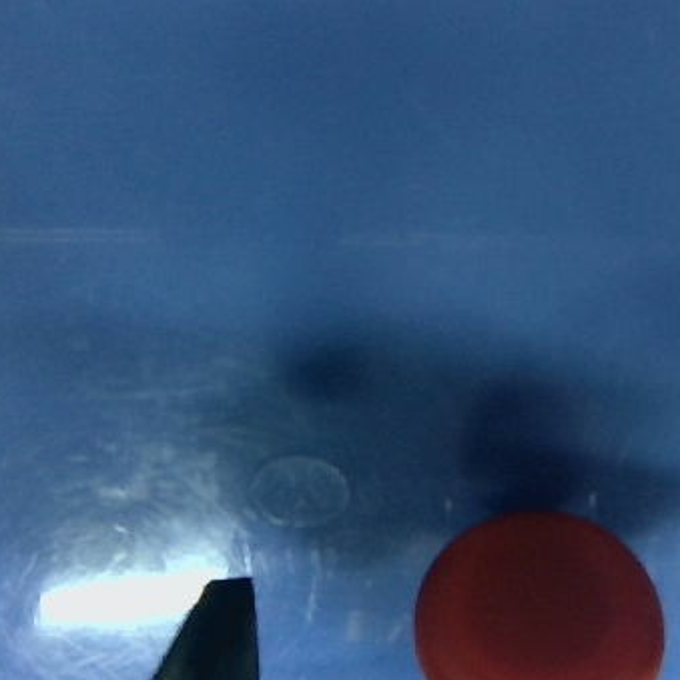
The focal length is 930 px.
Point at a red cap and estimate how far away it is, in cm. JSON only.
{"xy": [538, 610], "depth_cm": 14.2}
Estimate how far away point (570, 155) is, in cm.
12.5
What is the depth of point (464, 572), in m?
0.147
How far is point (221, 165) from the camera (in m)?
0.124
